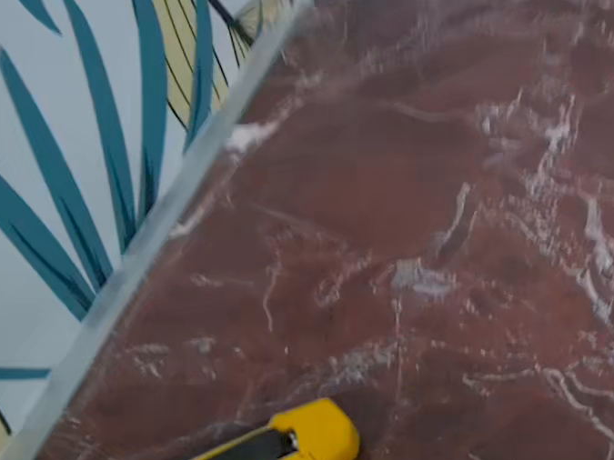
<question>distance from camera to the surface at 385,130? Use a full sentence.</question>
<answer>The surface at 385,130 has a depth from the camera of 0.352 m.</answer>
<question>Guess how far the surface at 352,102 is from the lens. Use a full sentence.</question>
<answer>Measured from the camera, the surface at 352,102 is 0.376 m away.</answer>
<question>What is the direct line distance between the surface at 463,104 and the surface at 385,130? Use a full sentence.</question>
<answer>A string stretched from the surface at 463,104 to the surface at 385,130 would measure 0.047 m.</answer>
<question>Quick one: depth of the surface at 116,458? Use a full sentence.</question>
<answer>From where the picture was taken, the surface at 116,458 is about 0.283 m away.</answer>
